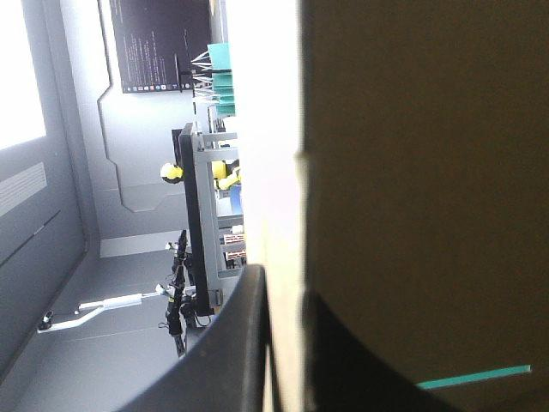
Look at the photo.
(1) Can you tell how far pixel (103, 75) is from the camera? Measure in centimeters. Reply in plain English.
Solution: The estimated depth of pixel (103, 75) from the camera is 441.4 cm.
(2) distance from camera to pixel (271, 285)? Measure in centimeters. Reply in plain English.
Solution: Pixel (271, 285) has a depth from the camera of 10.9 cm.
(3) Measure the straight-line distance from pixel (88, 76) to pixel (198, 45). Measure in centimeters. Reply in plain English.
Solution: The actual distance between pixel (88, 76) and pixel (198, 45) is close to 120.9 cm.
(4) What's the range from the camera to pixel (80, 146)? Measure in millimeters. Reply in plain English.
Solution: Relative to the camera, pixel (80, 146) sits at a depth of 4579 mm.
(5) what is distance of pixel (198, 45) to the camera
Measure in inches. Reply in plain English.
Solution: The estimated depth of pixel (198, 45) from the camera is 167.0 in.
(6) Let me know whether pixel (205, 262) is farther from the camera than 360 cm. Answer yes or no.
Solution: no
